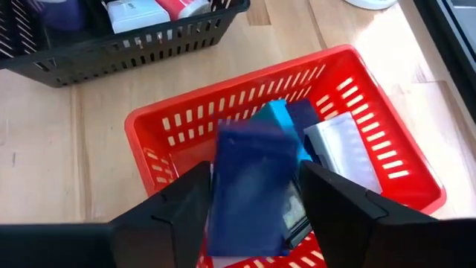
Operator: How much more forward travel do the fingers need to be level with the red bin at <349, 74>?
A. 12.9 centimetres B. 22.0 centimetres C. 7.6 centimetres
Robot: C.
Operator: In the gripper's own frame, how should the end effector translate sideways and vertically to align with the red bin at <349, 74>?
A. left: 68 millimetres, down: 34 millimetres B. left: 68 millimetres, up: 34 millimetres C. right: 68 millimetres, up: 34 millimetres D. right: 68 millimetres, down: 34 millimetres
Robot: C.
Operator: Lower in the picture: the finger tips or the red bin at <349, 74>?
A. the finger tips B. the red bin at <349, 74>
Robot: A.
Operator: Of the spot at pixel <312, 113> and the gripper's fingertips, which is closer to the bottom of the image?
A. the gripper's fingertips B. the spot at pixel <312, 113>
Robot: A.
